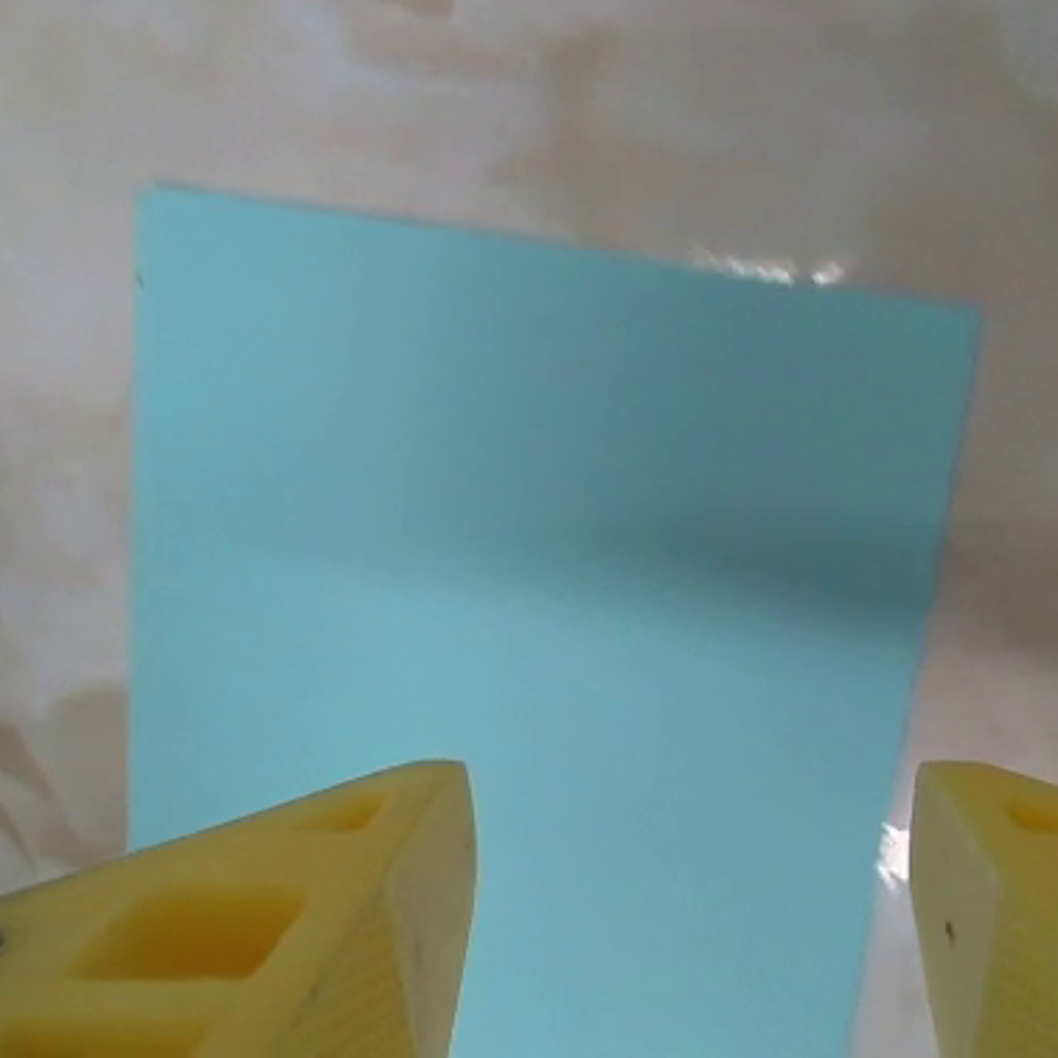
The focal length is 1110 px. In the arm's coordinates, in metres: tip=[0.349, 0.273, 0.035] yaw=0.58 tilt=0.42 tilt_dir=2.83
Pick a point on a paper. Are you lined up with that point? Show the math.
Paper: pixel (571, 523)
Spot straight below the gripper: (758, 696)
Error right in the picture: about -0.020 m
Error up in the picture: about 0.018 m
Picture right, in the arm's axes = (cos(yaw), sin(yaw)) = (cos(0.58), sin(0.58)) = (0.836, 0.548)
Picture up, in the arm's axes = (-sin(yaw), cos(yaw)) = (-0.548, 0.836)
Move = error right * picture right + error up * picture up = -0.020 * (0.836, 0.548) + 0.018 * (-0.548, 0.836) = (-0.027, 0.004) m
New position = tip + move = (0.349, 0.273) + (-0.027, 0.004) = (0.322, 0.277) m
Length of the move = sqrt((-0.027)^2 + 0.004^2) = 0.027 m
Lined up (within 0.02 m)? 0.027 >= 0.02, so no
